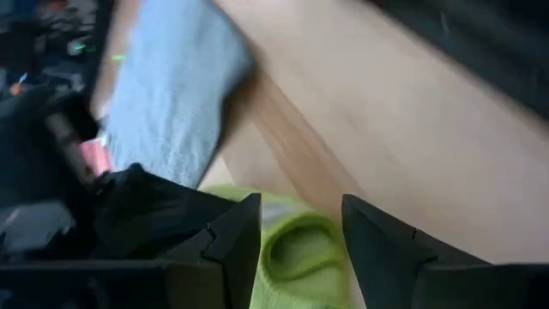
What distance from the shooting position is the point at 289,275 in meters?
0.148

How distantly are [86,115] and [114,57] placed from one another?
33.8 centimetres

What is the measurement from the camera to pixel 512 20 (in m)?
0.099

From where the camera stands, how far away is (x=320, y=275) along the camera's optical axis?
0.469 ft

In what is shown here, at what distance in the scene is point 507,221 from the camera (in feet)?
0.317

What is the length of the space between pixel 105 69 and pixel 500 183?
564 millimetres

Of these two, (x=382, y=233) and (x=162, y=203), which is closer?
(x=382, y=233)

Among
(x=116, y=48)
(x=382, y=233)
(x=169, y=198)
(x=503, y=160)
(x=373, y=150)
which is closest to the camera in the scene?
(x=382, y=233)

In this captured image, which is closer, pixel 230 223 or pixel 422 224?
pixel 230 223

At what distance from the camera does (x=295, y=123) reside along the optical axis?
0.168 m

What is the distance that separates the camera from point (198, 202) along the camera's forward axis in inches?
6.96

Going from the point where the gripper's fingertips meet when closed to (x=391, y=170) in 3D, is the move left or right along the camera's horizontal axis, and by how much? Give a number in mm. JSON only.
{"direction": "right", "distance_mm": 42}

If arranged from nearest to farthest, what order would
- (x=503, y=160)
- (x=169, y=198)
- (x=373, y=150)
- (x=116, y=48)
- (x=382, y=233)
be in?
(x=382, y=233) < (x=503, y=160) < (x=373, y=150) < (x=169, y=198) < (x=116, y=48)

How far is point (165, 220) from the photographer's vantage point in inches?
6.65

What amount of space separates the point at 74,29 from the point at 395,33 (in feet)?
1.987

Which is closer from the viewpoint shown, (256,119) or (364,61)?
(364,61)

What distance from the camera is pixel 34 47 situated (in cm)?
49.5

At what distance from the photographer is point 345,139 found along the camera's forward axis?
0.144 metres

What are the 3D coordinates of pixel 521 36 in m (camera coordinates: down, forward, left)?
(-0.043, 0.097, -0.086)

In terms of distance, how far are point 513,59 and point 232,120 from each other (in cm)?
16.5

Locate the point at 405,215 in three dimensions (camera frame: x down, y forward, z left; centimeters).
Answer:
(2.5, 12.0, -5.6)

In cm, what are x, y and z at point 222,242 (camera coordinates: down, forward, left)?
(2.0, 6.6, 1.3)

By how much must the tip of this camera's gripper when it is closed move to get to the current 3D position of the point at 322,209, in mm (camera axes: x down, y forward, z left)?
(9, 41, -14)

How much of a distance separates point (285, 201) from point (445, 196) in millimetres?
83

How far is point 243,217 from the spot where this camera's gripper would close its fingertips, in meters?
0.034

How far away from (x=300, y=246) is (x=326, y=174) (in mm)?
41

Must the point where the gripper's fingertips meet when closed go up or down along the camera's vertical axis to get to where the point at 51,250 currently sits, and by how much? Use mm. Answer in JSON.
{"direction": "down", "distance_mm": 31}
